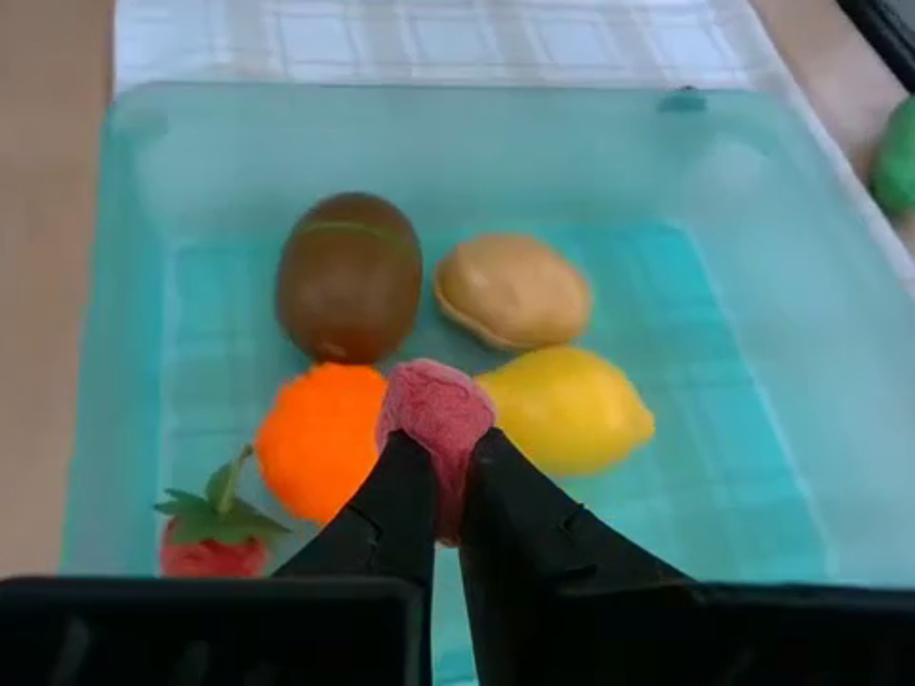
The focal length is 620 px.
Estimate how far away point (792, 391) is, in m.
0.254
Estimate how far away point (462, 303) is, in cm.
22.7
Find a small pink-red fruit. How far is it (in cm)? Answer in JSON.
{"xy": [435, 404], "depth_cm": 10.6}
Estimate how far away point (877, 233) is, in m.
0.301
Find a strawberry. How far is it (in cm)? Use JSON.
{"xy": [214, 542], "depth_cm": 18.0}
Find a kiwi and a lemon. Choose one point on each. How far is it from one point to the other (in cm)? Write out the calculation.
Kiwi: pixel (347, 275), depth ≈ 20.3 cm
Lemon: pixel (561, 408), depth ≈ 19.8 cm
Difference across the image ≈ 8.1 cm
Depth difference = 20.3 − 19.8 = 0.5 cm
Distance = √(difference across the image² + depth difference²) = √(8.1² + 0.5²) = 8.1 cm
